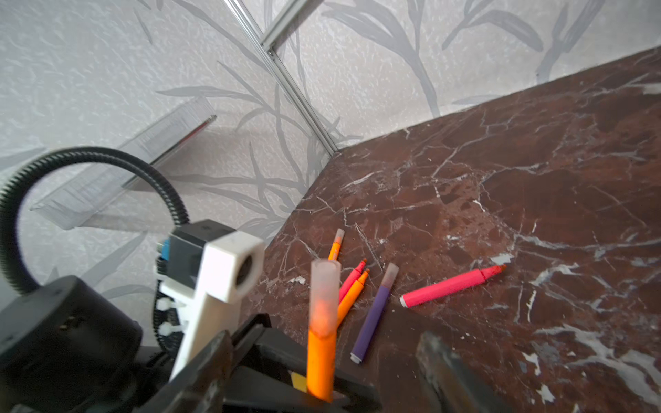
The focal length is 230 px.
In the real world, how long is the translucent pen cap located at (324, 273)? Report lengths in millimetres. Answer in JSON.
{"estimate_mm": 38}
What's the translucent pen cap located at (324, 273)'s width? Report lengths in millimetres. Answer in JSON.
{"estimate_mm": 15}
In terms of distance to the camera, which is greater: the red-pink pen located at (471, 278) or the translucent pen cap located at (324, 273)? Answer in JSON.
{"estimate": "red-pink pen"}
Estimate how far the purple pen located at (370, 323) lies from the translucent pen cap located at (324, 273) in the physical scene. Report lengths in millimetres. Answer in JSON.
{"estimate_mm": 227}
